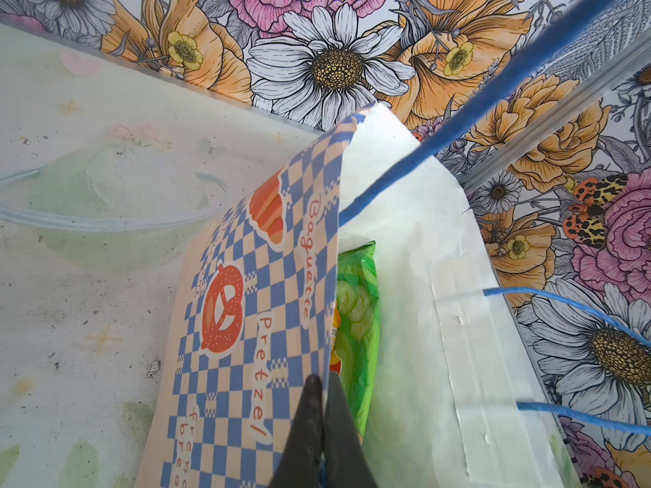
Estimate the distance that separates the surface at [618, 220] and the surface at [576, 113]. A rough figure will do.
27 cm
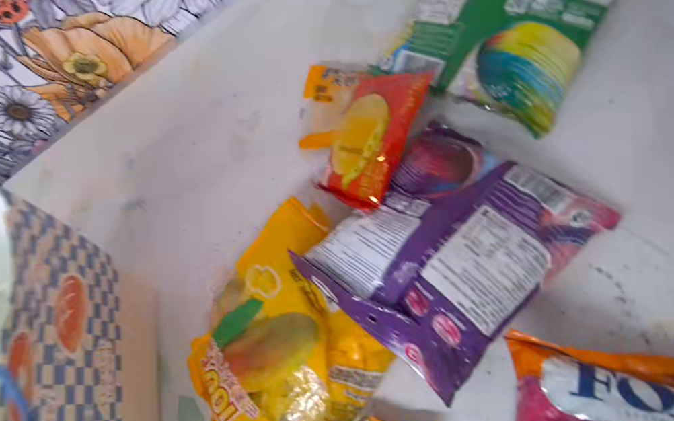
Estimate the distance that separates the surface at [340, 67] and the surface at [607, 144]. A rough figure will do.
21 cm
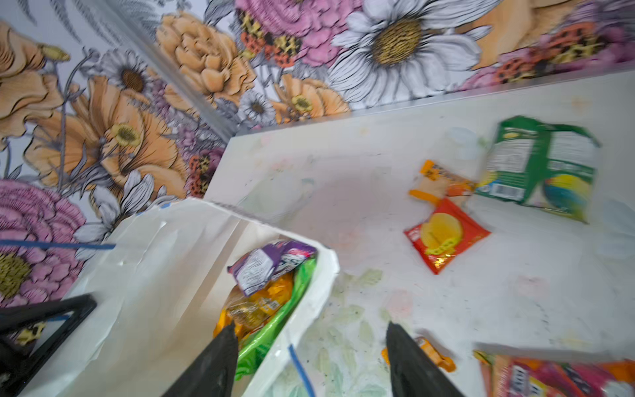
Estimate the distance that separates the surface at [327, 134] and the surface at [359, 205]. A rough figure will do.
24 cm
